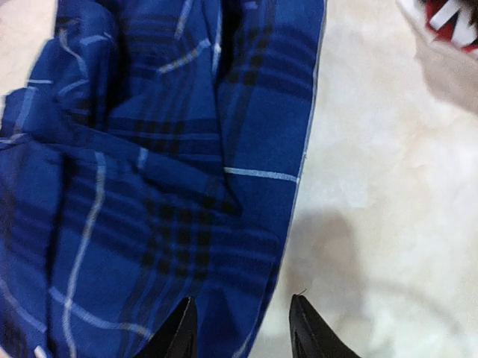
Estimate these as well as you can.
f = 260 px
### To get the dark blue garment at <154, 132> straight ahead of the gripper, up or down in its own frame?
up

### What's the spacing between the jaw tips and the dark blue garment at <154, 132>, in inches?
3.9 in

